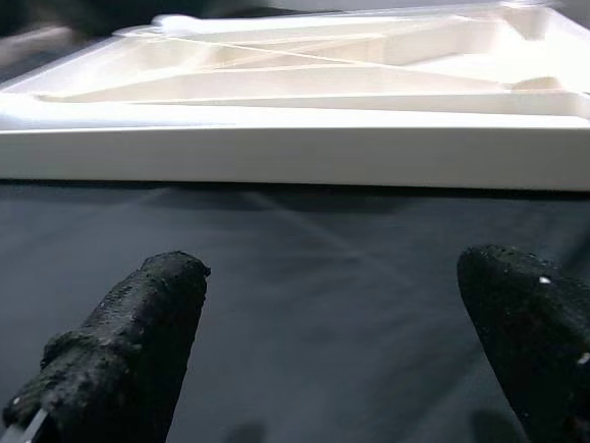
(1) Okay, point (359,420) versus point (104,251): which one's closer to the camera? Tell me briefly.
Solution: Should be point (359,420).
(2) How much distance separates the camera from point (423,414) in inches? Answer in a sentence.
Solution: The depth is 4.2 inches.
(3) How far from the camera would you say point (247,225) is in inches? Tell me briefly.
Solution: Estimated at 7.2 inches.
